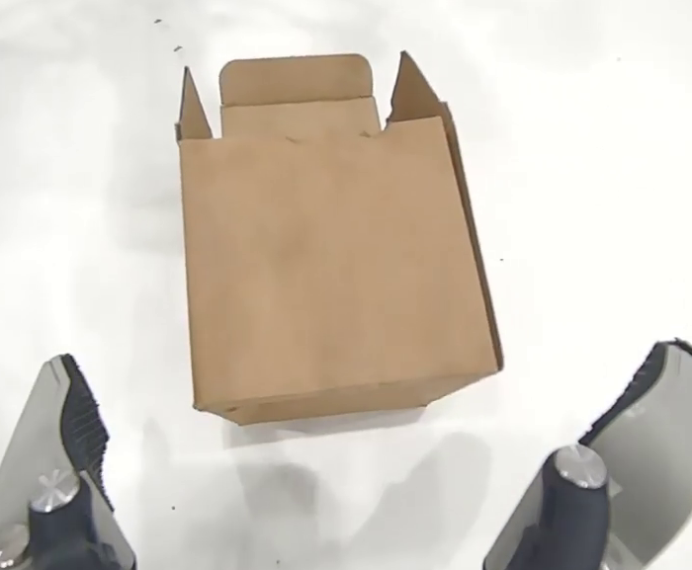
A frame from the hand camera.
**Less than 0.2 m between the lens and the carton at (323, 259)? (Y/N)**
Y.

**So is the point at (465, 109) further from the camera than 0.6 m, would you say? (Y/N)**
N.

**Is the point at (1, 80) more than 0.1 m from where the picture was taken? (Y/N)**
Y.

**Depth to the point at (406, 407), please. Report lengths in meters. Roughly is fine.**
0.20 m.

